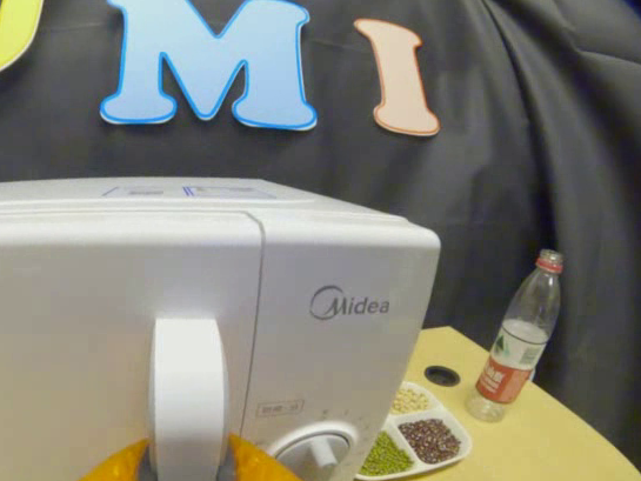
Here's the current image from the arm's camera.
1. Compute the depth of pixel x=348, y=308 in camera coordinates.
13 centimetres
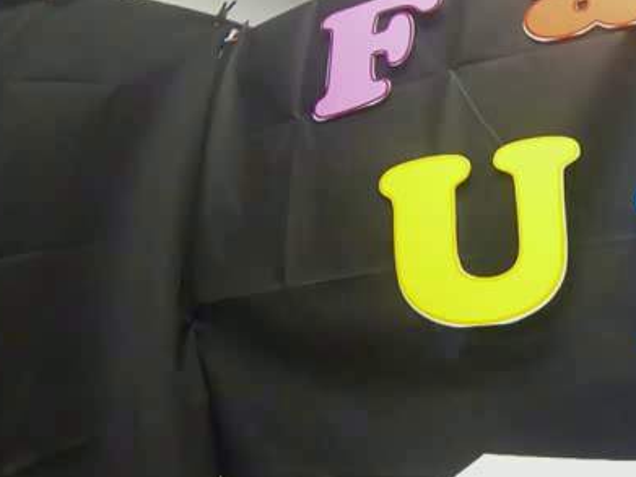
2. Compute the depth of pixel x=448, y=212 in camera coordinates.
76 centimetres
